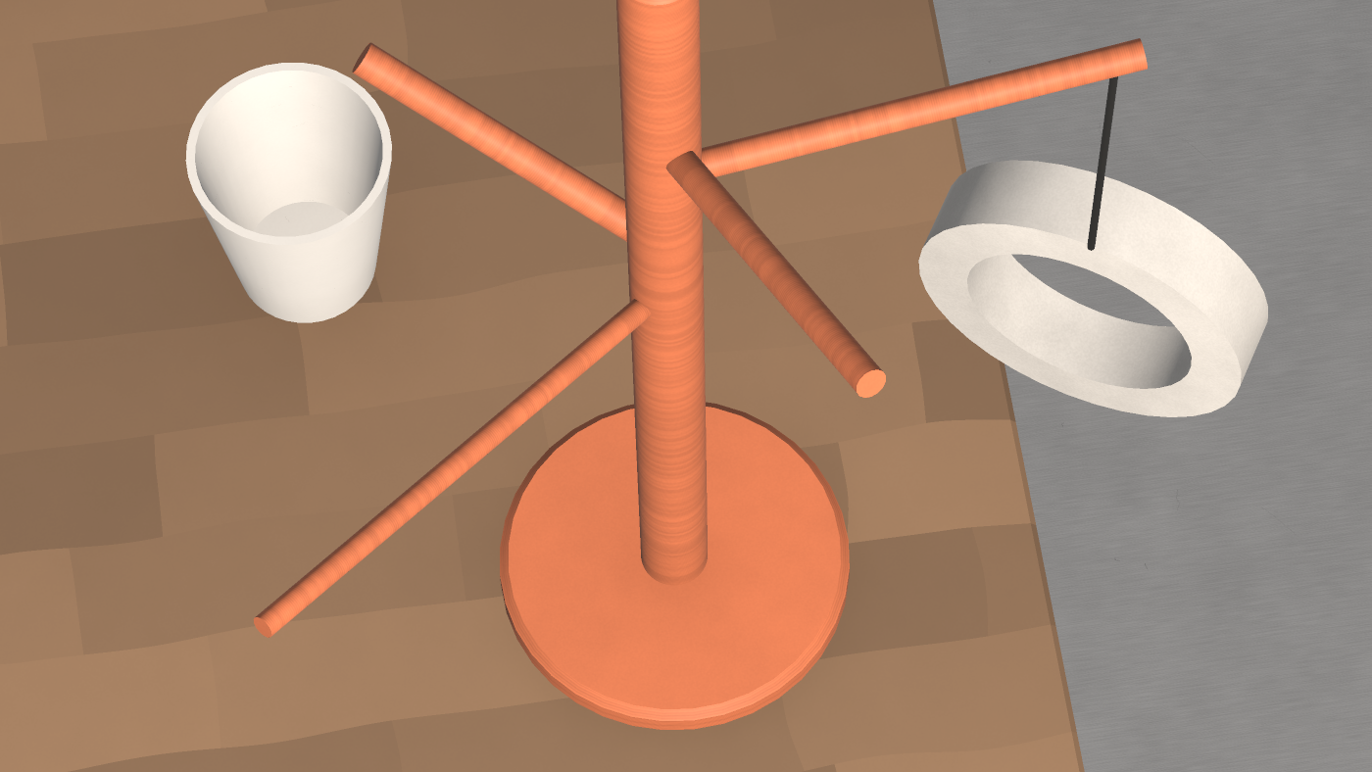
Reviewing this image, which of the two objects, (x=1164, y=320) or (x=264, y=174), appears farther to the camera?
(x=1164, y=320)

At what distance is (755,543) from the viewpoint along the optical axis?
1.74 meters

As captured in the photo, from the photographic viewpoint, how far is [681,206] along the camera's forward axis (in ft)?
4.88

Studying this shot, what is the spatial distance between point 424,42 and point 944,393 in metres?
0.23

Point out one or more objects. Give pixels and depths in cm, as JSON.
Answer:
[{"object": "cup", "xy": [293, 184], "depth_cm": 180.1}]

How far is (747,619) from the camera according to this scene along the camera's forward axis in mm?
1731

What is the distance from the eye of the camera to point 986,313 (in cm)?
167.0

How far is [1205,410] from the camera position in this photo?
5.451 feet

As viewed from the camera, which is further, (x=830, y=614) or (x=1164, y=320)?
(x=1164, y=320)

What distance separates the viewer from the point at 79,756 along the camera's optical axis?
1.73m

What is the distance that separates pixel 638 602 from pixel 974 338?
14.8 centimetres

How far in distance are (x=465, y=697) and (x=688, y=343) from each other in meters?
0.21

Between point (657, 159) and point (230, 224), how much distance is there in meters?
0.30

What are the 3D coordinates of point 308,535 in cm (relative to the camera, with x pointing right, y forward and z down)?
(-12.8, 176.1, 5.0)

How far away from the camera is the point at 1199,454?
2.65 meters

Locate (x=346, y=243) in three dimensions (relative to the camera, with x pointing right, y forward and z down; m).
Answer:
(-0.113, 1.734, -0.047)

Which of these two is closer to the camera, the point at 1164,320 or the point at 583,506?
the point at 583,506

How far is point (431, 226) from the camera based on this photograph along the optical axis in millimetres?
1810
